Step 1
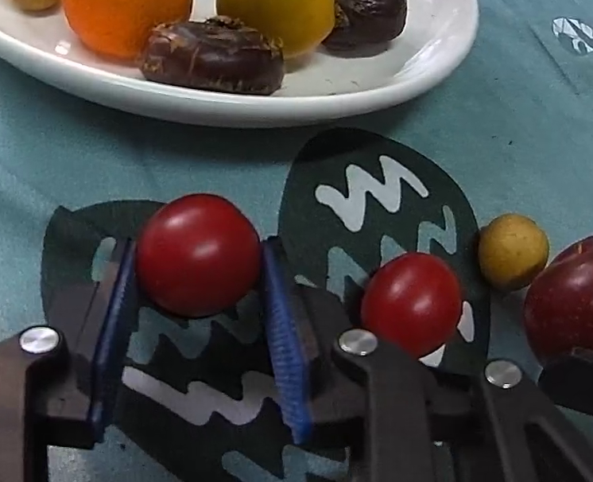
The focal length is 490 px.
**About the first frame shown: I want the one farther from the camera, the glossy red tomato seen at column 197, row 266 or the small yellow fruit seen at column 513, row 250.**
the small yellow fruit

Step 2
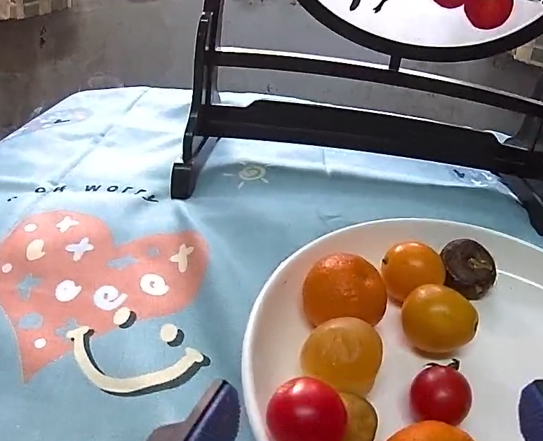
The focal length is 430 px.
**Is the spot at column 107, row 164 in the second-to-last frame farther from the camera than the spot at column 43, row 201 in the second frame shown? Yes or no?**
no

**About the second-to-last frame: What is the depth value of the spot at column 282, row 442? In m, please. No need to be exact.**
0.12m

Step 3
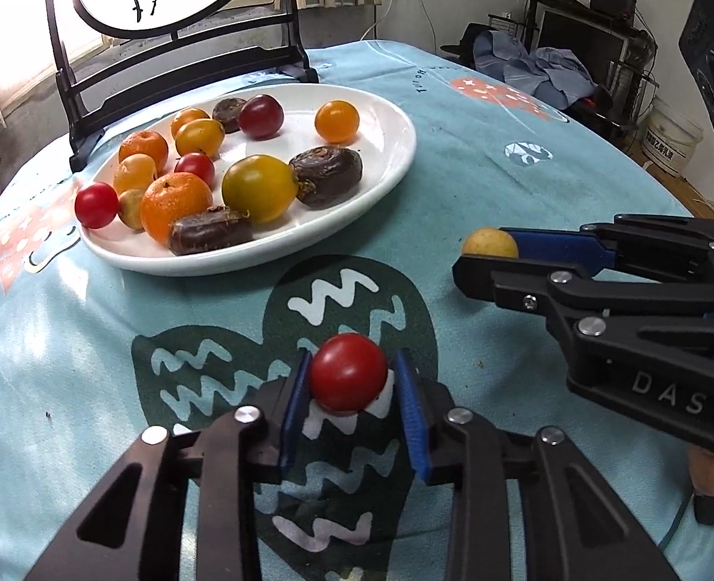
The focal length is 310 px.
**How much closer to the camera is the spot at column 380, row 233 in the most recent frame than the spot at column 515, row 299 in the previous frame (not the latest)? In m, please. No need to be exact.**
0.08m

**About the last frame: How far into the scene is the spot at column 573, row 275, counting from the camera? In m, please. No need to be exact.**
0.08m

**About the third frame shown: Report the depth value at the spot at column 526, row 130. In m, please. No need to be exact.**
0.26m

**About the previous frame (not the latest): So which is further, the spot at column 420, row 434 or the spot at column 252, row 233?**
the spot at column 252, row 233

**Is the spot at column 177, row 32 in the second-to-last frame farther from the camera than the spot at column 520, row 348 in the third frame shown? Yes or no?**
yes

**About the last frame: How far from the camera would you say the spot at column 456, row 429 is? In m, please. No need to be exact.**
0.07m

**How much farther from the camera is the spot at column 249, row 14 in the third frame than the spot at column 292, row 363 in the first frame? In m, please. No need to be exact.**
0.57m

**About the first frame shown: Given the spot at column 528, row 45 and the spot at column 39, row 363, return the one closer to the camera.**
the spot at column 39, row 363

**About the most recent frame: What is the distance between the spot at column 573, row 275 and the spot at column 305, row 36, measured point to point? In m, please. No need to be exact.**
1.14m

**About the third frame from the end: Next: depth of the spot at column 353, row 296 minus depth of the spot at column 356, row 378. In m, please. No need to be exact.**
0.06m

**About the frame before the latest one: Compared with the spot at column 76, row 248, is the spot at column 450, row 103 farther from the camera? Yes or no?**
yes

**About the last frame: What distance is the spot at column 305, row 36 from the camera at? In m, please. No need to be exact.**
0.80m

